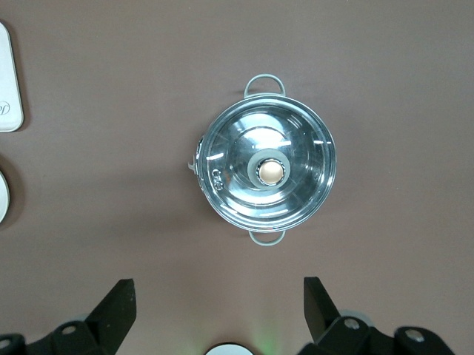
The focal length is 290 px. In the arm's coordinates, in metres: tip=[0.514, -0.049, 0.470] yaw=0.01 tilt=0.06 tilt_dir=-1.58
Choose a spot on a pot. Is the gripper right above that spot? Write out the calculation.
Pot: at (264, 164)
Where the gripper would land: (231, 171)
Gap right in the image: about 0.053 m
Gap up in the image: about 0.028 m
Image right, in the arm's axes = (cos(yaw), sin(yaw)) = (cos(0.01), sin(0.01)) = (1.000, 0.010)
Image up, in the arm's axes = (-sin(yaw), cos(yaw)) = (-0.010, 1.000)
Move = gap right * image right + gap up * image up = 0.053 * (1.000, 0.010) + 0.028 * (-0.010, 1.000) = (0.053, 0.029) m
Target = tip + move = (0.514, -0.049) + (0.053, 0.029) = (0.567, -0.020) m
Distance to move = sqrt(0.053^2 + 0.029^2) = 0.060 m
Lined up (within 0.02 m)? 0.060 >= 0.02, so no
